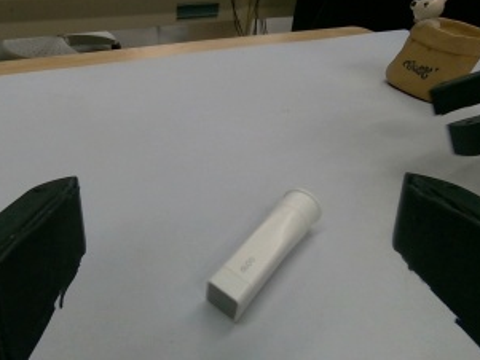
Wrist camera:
For a person facing the camera, which one is on their left, the tan pouch or the white tube?
Answer: the tan pouch
Hit the tan pouch sideways toward the nearest side edge of the frame. Which way is that, left or right?
Answer: right
Suppose the wrist-camera picture is spun 180 degrees. Of the tan pouch or the white tube, which ends up closer to the image's bottom?
Answer: the tan pouch
If the gripper traveled in a straight line from the camera to each object, which trip would be longer, the white tube or the tan pouch?
Answer: the tan pouch
Of the statements the white tube is nearer or the tan pouch is nearer, regarding closeness to the lens, which one is an error?
Answer: the tan pouch is nearer
